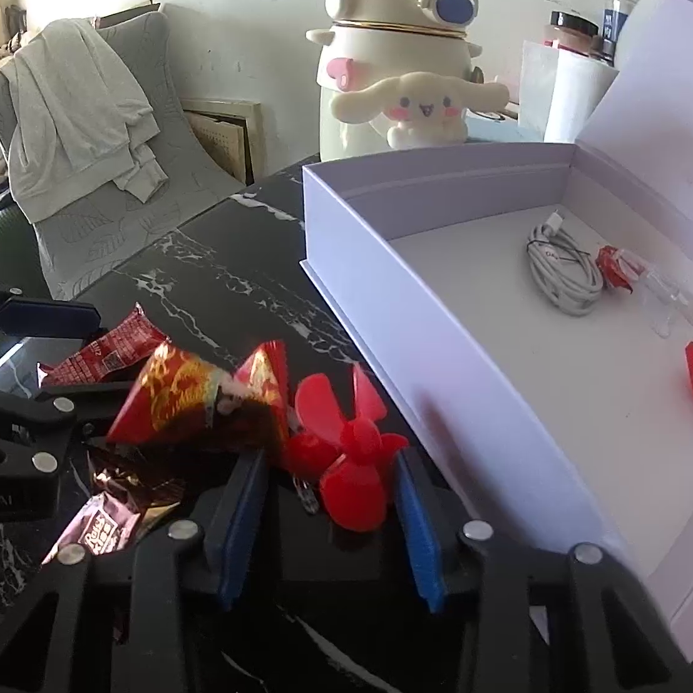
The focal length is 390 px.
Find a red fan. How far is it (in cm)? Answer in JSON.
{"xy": [342, 454], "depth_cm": 11.3}
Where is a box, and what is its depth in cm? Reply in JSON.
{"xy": [568, 429], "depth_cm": 13.7}
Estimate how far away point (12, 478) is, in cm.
6.6
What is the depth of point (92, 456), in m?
0.12
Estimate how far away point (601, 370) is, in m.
0.15
